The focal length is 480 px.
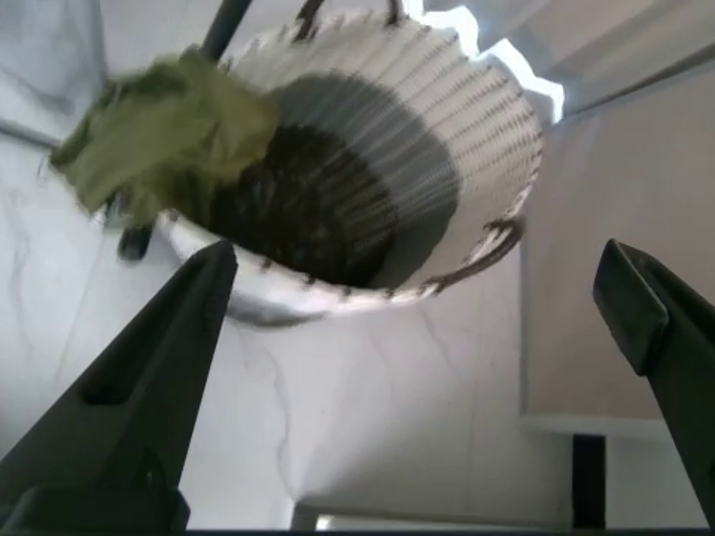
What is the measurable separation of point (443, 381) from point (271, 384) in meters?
0.395

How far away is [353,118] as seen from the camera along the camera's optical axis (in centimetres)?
78.7

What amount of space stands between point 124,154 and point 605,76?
55.52 inches

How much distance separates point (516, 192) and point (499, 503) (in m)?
0.791

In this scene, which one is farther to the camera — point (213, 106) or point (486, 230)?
point (486, 230)

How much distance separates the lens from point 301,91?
0.684 metres

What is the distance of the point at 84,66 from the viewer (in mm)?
410

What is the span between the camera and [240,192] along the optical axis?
884mm

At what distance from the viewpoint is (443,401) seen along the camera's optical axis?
105.1 cm

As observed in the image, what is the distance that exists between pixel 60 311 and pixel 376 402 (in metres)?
0.571

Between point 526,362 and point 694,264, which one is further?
point 526,362

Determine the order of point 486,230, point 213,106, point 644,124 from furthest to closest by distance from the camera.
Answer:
point 644,124, point 486,230, point 213,106

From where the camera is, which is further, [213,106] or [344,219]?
[344,219]

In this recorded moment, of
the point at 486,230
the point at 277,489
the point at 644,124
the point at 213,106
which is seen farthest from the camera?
the point at 644,124

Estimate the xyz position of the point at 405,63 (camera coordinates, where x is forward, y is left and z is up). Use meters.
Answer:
(0.657, -0.067, 0.282)

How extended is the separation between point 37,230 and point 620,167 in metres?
1.179

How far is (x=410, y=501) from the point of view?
968 millimetres

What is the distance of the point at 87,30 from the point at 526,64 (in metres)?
1.320

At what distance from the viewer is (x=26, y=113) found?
0.752 m

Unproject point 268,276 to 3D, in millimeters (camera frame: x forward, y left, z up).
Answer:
(444, 80, -7)

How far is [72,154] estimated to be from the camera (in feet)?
1.526

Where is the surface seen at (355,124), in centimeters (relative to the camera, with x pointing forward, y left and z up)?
(80.3, 0.3, 24.0)

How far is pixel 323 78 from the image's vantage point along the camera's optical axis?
0.667 m
